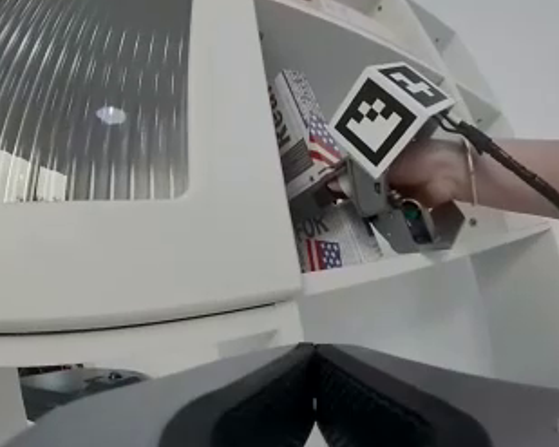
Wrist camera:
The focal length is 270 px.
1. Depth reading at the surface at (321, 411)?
0.099 m
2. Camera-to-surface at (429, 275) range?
0.705 m
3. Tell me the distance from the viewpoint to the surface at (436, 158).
0.217 m
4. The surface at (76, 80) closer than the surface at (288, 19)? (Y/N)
Y
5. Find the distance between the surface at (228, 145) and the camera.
0.166 m
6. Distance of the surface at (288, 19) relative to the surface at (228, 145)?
0.245 m
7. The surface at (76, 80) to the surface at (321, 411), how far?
0.230 m
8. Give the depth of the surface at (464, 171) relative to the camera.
0.211 m
